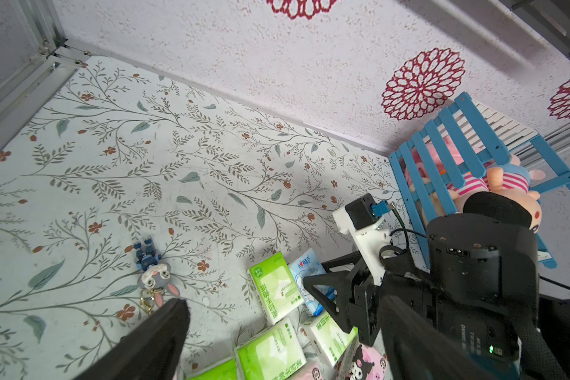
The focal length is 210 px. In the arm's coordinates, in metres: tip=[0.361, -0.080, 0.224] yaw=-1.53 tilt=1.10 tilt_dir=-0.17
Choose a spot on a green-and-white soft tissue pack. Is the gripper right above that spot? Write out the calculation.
Green-and-white soft tissue pack: at (330, 341)
Going straight down, the gripper lands at: (220, 328)
Error right in the picture ≈ 0.151 m
Error up in the picture ≈ -0.012 m
Picture right, in the arm's axes = (cos(yaw), sin(yaw)) = (cos(-1.53), sin(-1.53)) = (0.041, -0.999)
Picture up, in the arm's axes = (-sin(yaw), cos(yaw)) = (0.999, 0.041)
Move = error right · picture right + error up · picture up = 0.151 · (0.041, -0.999) + (-0.012) · (0.999, 0.041) = (-0.006, -0.151) m
Target = tip + move = (0.361, -0.080) + (-0.006, -0.151) = (0.355, -0.231) m
Distance to move = √((-0.006)² + (-0.151)²) = 0.151 m
Lined up (within 0.02 m)? 0.151 ≥ 0.02, so no
